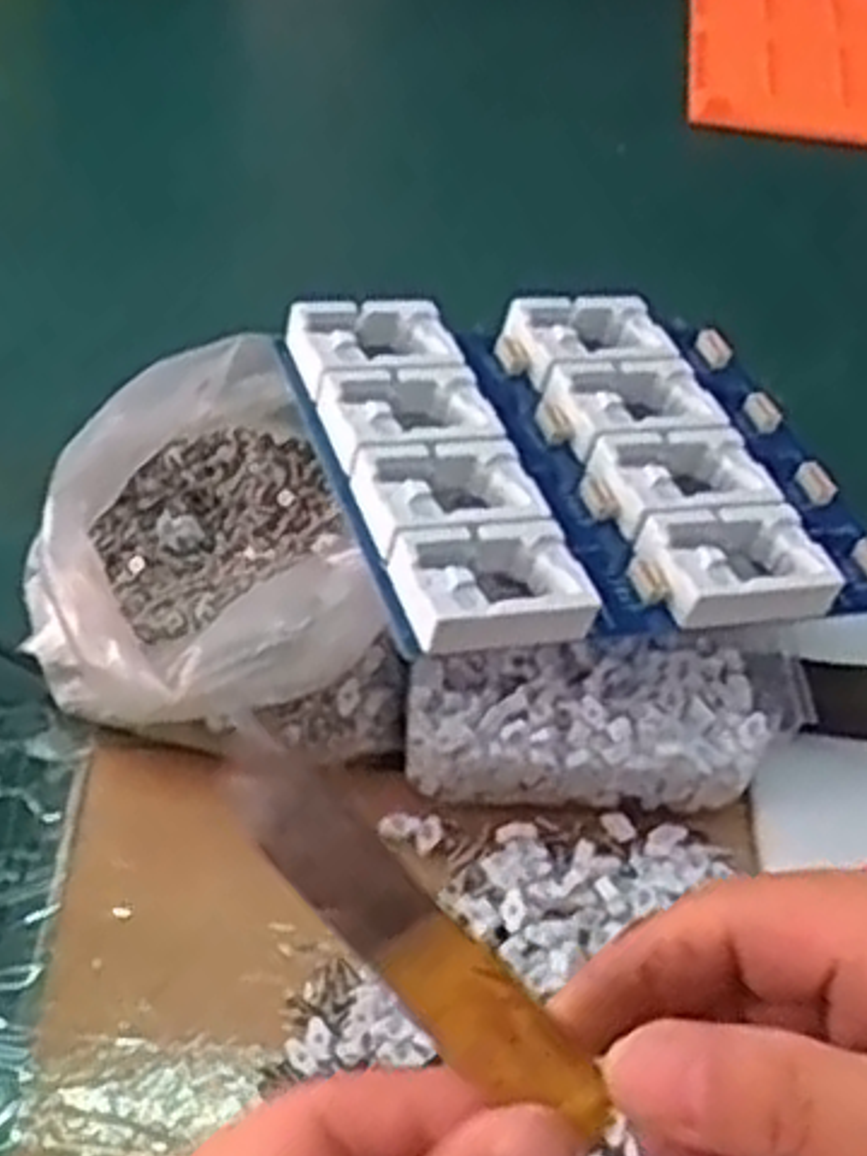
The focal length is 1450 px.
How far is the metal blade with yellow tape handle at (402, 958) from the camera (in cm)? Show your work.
Endpoints: (232, 738), (596, 1139)
Real size ≈ 9.8 cm
Size in the image = √((596 - 232)² + (1139 - 738)²) = 542 px
Depth = focal length · real size / size in the image = 1450 · 9.8 / 542 = 26.2 cm
